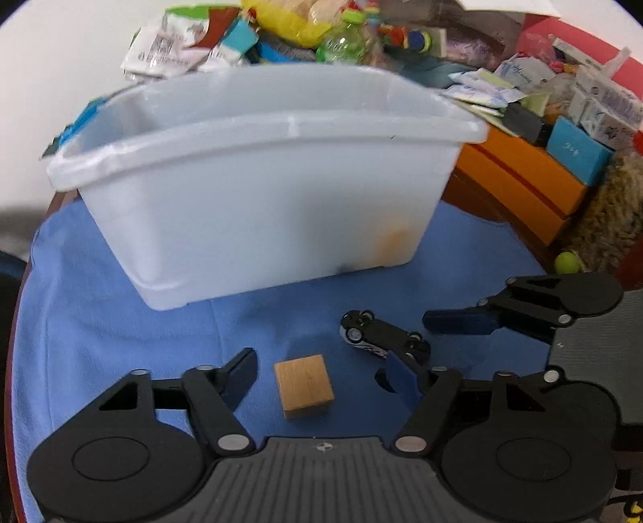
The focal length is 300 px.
Check: pixel (158, 219) nearer than 20 centimetres to camera?
Yes
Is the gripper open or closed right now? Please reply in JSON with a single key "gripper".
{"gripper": "open"}
what is distance between the blue cloth @ (120, 322) and pixel (134, 270)
I need it in centimetres. Say it as you would aloud.
Six centimetres
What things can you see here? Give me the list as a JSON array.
["black gripper", "wooden block", "toy car", "white plastic tub", "blue cloth", "orange box", "small blue box", "green-tinted bottle", "assorted packets", "yellow-green ball"]
From this vantage point, how far off is pixel (199, 99) (centimetres)? Say it as you would aloud.
Twenty-three centimetres
How far does the camera sit from the blue cloth @ (120, 322) (centimetres)? Say it as you would aloud.
Twenty centimetres
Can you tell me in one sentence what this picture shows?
An open black gripper reaches over a blue cloth holding a small wooden block, a toy car and a translucent white plastic tub, with a clutter of packets and boxes behind them.
